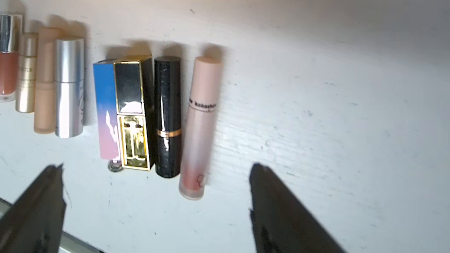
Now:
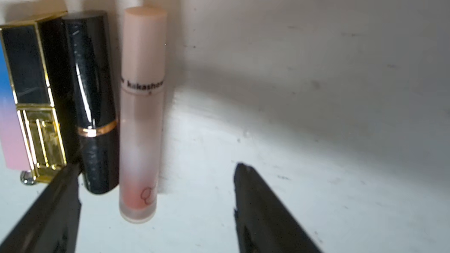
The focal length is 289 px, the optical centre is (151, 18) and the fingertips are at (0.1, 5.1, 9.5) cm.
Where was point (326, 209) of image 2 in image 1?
[318, 197]
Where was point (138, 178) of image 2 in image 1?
[195, 168]
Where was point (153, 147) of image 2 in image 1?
[207, 147]
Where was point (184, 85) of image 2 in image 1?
[226, 108]
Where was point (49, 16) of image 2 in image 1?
[142, 57]
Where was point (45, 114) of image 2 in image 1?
[138, 121]
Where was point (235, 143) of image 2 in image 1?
[259, 149]
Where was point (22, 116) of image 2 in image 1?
[120, 121]
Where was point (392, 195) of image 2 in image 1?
[358, 188]
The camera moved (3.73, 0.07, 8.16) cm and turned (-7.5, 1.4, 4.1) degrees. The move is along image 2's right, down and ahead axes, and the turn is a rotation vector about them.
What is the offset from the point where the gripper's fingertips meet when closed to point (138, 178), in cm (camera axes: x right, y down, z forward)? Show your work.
In image 1: (195, 168)
Lens distortion: small
Without the rotation = (195, 168) rotated by (7.5, -1.4, -4.1) degrees = (194, 119)
Disparity in y = 119 - 178 = -59 px
Pixels from centre = 119 - 18 = 101 px
Depth = (focal length × move down - pixels from centre × move ahead) / disparity = (289 × 0.07 - 101 × 8.16) / (-59) = (20.23 - 824.16) / (-59) = -803.93 / (-59) = 13.6 cm
Right of the camera ≈ -0.6 cm
Down from the camera ≈ 7.1 cm
Offset = (right, down, depth) - fingertips = (-0.6, 7.1, 13.6) - (0.1, 5.1, 9.5) = (-0.7, 2.0, 4.1) cm
Would the fingertips close on that exact spot? no
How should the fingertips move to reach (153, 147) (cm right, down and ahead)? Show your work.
In image 1: (207, 147)
Lens distortion: small
Without the rotation = (207, 147) rotated by (7.5, -1.4, -4.1) degrees = (205, 100)
Disparity in x = 205 - 153 = 52 px
Pixels from centre = 205 - 151 = 54 px
Depth = (focal length × move right - pixels from centre × move ahead) / disparity = (289 × 3.73 - 54 × 8.16) / 52 = (1077.97 - 440.64) / 52 = 637.33 / 52 = 12.3 cm
Right of the camera ≈ 0.1 cm
Down from the camera ≈ 5.1 cm
Offset = (right, down, depth) - fingertips = (0.1, 5.1, 12.3) - (0.1, 5.1, 9.5) = (0.0, 0.0, 2.8) cm
Would the fingertips close on that exact spot? no
